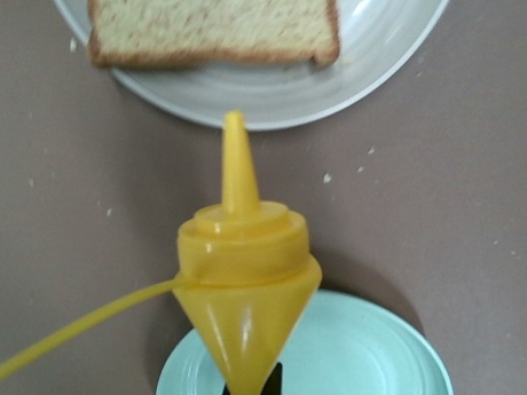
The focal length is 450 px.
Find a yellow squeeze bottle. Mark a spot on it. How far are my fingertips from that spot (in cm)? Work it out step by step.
Where the fingertips would meet: pixel (258, 388), depth: about 16.4 cm
Yellow squeeze bottle: pixel (251, 274), depth: about 12.3 cm
Ahead = object depth - fingertip depth = 12.3 - 16.4 = -4.1 cm
Right of the fingertips: about 0.1 cm
Down from the fingertips: about -4.7 cm
Total distance = sqrt(ahead^2 + right^2 + down^2) = sqrt((-4.1)^2 + 0.1^2 + (-4.7)^2) = 6.2 cm
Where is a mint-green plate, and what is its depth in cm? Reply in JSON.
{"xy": [358, 365], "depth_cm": 30.3}
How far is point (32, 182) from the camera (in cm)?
26.6
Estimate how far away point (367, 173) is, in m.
0.259
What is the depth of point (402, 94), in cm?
24.3
